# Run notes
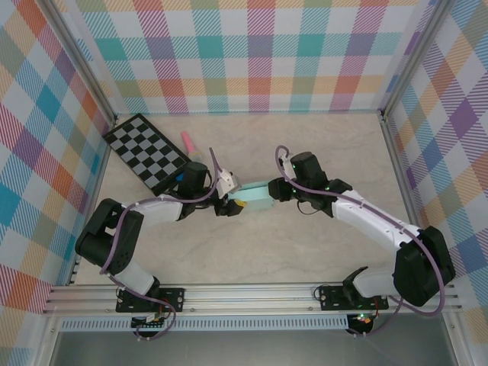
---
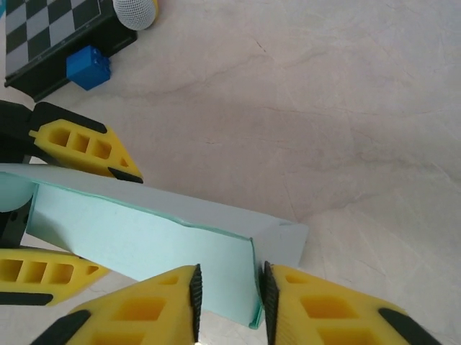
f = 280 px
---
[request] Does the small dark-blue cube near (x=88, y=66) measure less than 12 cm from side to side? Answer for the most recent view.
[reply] Yes.
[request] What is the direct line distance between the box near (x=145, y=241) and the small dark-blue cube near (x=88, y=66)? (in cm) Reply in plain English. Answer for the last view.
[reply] Taking depth into account, the box near (x=145, y=241) and the small dark-blue cube near (x=88, y=66) are 28.7 cm apart.
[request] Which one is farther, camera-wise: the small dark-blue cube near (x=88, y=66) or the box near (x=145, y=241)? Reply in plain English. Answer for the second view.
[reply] Measured from the camera, the farther of the small dark-blue cube near (x=88, y=66) and the box near (x=145, y=241) is the small dark-blue cube.
